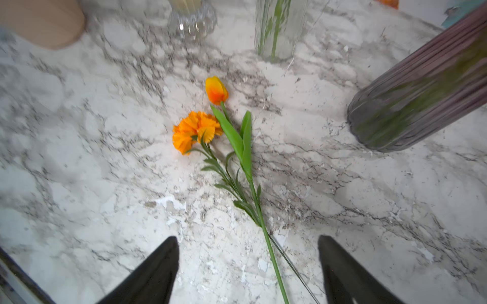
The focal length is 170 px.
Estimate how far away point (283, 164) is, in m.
0.27
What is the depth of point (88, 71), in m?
0.31
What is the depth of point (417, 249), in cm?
23.3
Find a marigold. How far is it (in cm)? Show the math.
Location: (200, 124)
Opposite edges: (173, 144), (215, 117)
Size in pixels = √((215 - 173)² + (144 - 117)²) = 50 px
Physical size ≈ 6.9 cm
Distance from the camera = focal length × physical size / size in pixels = 170 × 6.9 / 50 = 23.5 cm
